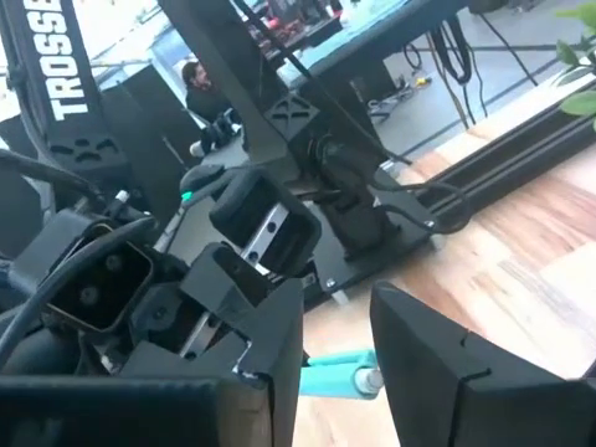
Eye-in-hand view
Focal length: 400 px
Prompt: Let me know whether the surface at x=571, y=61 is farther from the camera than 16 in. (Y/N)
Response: N.

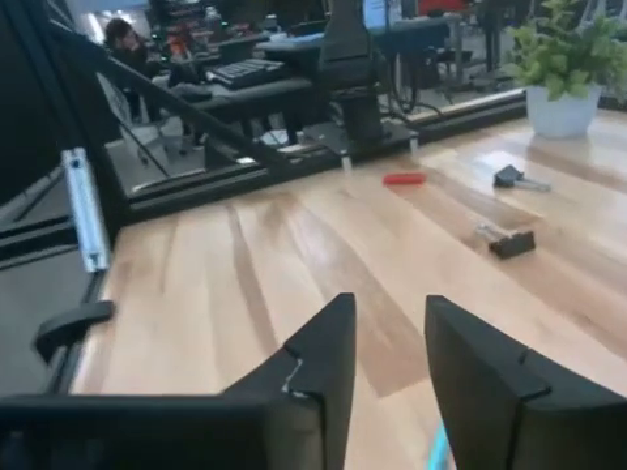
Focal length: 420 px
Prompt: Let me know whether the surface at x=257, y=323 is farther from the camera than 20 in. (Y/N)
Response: N.

